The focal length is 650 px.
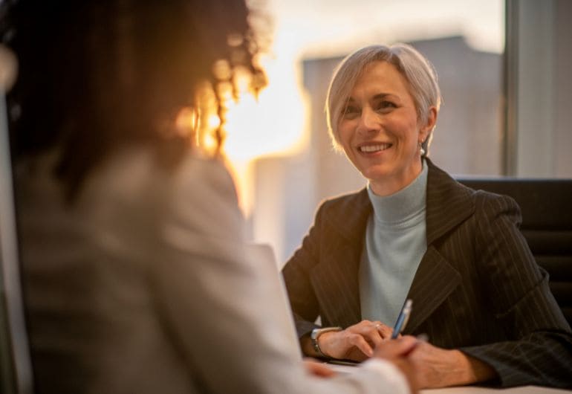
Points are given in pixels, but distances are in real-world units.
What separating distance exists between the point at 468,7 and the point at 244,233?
2594mm

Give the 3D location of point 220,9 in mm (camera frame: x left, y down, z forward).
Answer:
(77, -218, 762)

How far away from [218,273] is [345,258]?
37.5 inches

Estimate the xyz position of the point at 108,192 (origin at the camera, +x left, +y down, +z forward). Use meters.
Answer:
(0.19, -0.01, 0.71)

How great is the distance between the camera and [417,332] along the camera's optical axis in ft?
4.77

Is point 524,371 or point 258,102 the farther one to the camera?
point 524,371

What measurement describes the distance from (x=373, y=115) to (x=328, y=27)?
5.63 ft

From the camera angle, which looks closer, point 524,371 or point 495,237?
point 524,371

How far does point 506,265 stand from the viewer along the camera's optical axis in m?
1.39

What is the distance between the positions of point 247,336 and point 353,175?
6.49ft

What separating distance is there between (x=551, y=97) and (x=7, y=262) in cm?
255

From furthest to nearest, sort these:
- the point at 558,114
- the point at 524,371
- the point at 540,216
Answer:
1. the point at 558,114
2. the point at 540,216
3. the point at 524,371

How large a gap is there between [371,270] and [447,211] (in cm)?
24

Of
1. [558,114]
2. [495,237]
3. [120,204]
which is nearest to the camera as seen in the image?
[120,204]

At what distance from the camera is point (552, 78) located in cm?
283

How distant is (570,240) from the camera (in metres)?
1.78

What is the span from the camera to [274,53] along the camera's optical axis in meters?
0.89

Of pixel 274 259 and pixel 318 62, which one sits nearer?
pixel 274 259

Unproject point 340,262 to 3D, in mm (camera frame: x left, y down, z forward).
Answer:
(-136, 162, 1634)

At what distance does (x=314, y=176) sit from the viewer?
3.78 m

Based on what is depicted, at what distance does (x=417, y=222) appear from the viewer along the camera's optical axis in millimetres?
1577

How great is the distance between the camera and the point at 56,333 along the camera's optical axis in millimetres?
738

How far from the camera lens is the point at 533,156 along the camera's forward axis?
2.92m
